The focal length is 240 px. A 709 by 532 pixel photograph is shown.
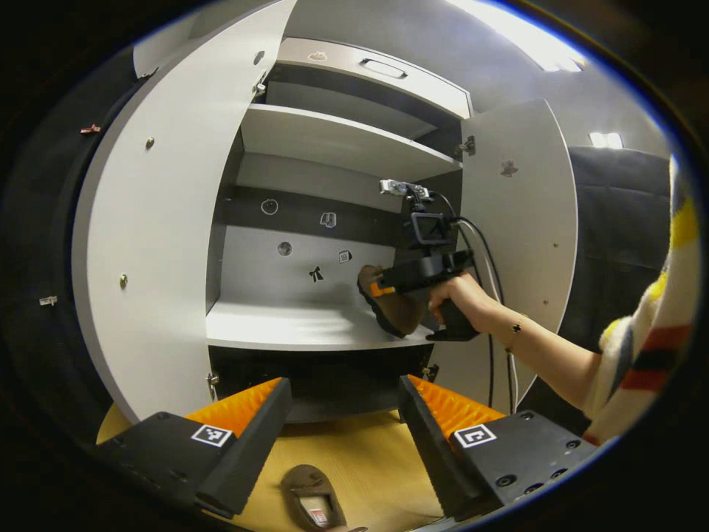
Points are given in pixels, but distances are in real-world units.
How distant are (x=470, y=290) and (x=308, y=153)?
0.515 m

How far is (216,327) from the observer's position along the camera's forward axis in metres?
0.358

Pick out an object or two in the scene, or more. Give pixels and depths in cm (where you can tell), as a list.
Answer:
- yellow wooden floor [362, 451]
- held slipper [395, 311]: 44.4 cm

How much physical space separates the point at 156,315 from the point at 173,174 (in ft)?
0.449

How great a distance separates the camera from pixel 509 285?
0.338 metres

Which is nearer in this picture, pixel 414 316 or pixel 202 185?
pixel 202 185

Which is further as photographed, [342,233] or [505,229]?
[342,233]

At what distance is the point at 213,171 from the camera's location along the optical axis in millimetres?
247

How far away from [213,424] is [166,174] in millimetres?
193

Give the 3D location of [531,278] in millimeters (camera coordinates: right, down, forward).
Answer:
(280, 21, 297)

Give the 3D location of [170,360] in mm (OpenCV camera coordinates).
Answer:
(-180, 106, 162)

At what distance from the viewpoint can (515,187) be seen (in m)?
0.331

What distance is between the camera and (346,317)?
1.828 ft

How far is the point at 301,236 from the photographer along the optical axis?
0.608 metres

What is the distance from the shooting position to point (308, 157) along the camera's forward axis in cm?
56.3

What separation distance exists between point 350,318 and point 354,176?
0.447 meters

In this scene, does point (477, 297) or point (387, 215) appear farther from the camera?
point (387, 215)

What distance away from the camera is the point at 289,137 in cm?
44.3
